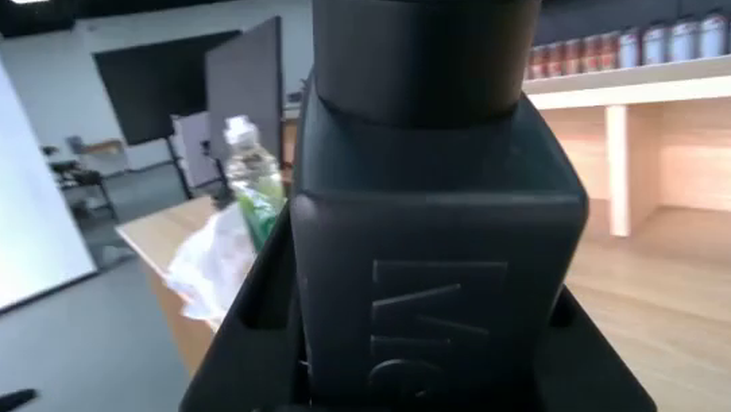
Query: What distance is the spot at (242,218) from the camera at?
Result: 657 millimetres
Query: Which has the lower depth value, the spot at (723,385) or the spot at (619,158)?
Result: The spot at (723,385)
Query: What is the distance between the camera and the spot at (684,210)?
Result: 575 millimetres
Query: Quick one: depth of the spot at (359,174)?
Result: 58 millimetres
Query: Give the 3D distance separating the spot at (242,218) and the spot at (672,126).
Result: 584 millimetres
